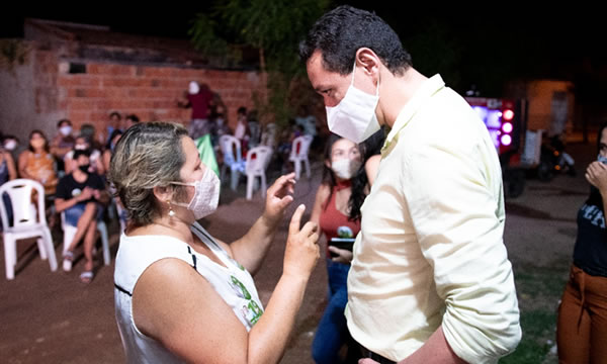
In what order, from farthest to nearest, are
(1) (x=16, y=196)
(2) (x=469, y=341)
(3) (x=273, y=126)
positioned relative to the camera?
(3) (x=273, y=126) > (1) (x=16, y=196) > (2) (x=469, y=341)

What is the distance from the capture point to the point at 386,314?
1.52 meters

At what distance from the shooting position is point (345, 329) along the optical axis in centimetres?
270

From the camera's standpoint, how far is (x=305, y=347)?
13.2 ft

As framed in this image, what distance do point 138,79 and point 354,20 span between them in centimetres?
1022

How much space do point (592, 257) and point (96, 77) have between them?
974 cm

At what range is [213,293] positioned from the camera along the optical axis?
1.54 meters

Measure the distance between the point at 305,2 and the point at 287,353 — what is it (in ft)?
26.8

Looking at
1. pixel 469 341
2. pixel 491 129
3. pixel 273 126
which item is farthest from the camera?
pixel 273 126

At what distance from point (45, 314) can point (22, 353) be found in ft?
2.41

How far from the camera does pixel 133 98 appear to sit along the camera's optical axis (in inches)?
429

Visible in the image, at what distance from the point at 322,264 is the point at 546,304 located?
2.38 metres

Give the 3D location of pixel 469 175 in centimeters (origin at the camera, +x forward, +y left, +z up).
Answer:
(127, -40, 2)

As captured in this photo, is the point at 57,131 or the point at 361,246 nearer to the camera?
the point at 361,246

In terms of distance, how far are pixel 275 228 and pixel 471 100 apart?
8.47 metres

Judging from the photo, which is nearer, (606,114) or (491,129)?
(491,129)

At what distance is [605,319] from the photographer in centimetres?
257

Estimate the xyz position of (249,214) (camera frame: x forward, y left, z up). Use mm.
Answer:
(8406, 870, -528)

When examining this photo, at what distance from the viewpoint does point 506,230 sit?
783cm

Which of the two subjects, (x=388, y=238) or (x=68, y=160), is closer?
(x=388, y=238)

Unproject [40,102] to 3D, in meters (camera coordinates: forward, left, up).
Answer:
(10.25, 5.14, 1.56)

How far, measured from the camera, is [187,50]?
13.2 metres

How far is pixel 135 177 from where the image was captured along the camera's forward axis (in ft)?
5.57
